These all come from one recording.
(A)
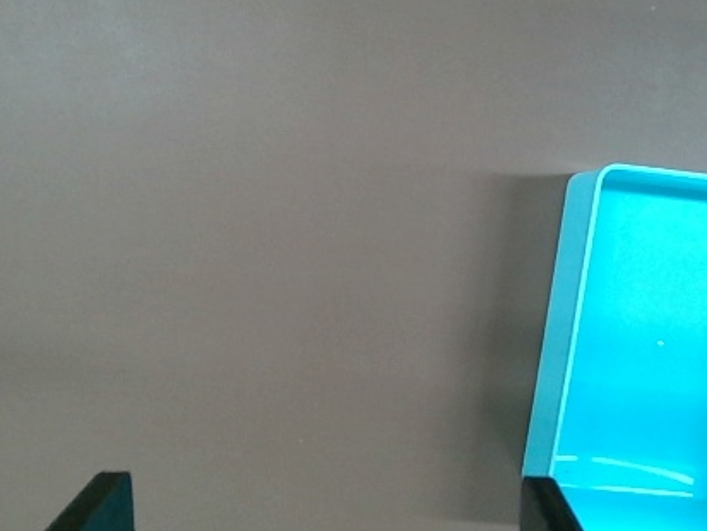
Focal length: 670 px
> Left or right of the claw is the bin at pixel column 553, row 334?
right
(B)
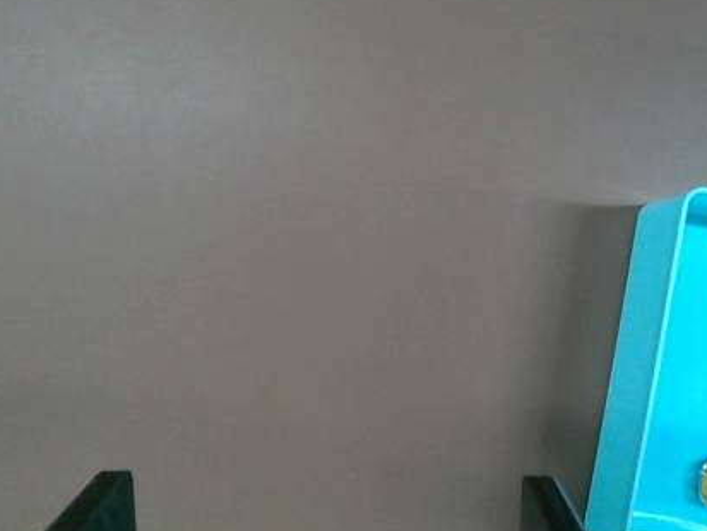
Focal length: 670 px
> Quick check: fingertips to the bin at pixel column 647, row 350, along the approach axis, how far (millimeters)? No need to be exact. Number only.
344
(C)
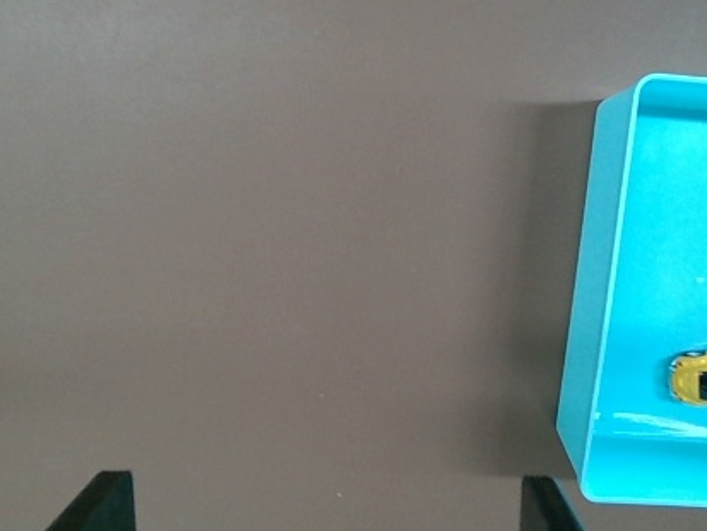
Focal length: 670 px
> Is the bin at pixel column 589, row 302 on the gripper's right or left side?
right
